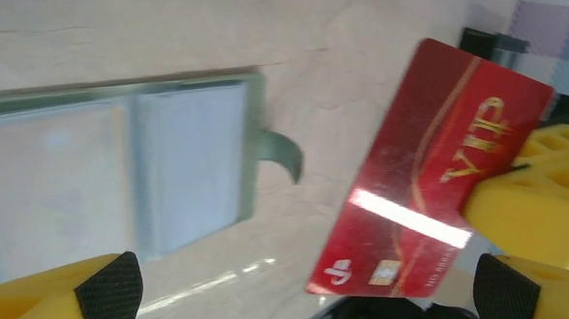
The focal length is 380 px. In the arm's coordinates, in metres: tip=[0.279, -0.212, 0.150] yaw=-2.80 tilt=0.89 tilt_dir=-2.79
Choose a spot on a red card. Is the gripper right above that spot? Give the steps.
Red card: at (436, 177)
Where the gripper would land: (80, 132)
Error right in the image ≈ 0.048 m
Error up in the image ≈ 0.009 m (measured parallel to the ground, though from here the point appears below the landing spot)
Image right, in the arm's axes = (cos(yaw), sin(yaw)) = (cos(-2.80), sin(-2.80)) = (-0.942, -0.335)
Image up, in the arm's axes = (-sin(yaw), cos(yaw)) = (0.335, -0.942)
Move = error right · image right + error up · image up = 0.048 · (-0.942, -0.335) + 0.009 · (0.335, -0.942) = (-0.042, -0.025) m
Target = tip + move = (0.279, -0.212) + (-0.042, -0.025) = (0.237, -0.237) m
Length of the move = √((-0.042)² + (-0.025)²) = 0.049 m
Lined up (within 0.02 m)? 0.049 ≥ 0.02, so no
